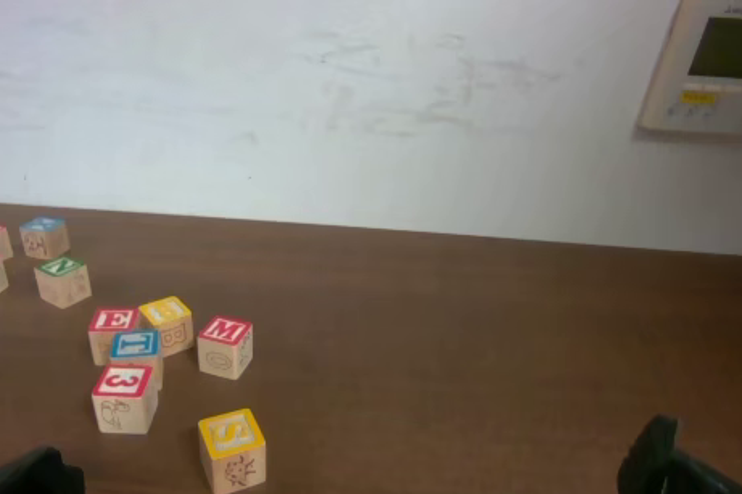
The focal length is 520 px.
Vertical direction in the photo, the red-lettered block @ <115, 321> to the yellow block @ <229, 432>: down.
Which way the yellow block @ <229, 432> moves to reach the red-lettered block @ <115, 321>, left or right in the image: left.
